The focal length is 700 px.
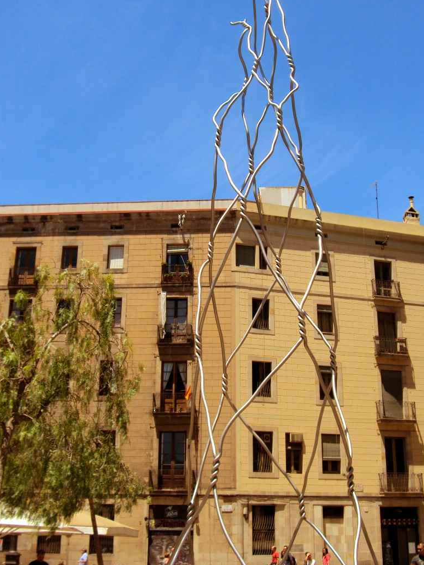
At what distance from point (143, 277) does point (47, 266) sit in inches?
709

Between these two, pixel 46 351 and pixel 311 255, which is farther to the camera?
pixel 311 255

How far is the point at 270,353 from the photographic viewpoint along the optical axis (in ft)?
102

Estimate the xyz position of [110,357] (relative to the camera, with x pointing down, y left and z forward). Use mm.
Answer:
(1547, 2086, 14575)

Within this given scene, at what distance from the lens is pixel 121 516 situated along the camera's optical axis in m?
29.4

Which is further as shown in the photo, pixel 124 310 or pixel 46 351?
pixel 124 310

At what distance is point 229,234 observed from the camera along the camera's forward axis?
108 ft

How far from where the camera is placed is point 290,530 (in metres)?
29.0

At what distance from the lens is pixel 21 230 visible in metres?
33.6

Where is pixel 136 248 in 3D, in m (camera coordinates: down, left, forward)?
(-1.58, 3.54, 32.89)

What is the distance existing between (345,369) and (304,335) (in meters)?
22.1

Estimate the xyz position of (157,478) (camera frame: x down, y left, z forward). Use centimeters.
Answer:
(807, 226, 2906)

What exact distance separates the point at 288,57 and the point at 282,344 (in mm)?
20541

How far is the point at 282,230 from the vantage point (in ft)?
109

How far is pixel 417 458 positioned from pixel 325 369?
18.2 ft

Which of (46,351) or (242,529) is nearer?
(46,351)

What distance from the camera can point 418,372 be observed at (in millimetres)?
32619

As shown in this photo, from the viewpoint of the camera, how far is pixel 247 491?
28.9m

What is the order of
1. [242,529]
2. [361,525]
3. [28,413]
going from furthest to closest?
[242,529] > [28,413] > [361,525]

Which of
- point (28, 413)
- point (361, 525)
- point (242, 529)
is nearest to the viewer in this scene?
point (361, 525)

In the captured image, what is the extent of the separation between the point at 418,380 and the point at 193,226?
41.4 ft

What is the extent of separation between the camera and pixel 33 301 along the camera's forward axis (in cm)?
1426

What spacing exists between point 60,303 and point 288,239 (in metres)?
20.1
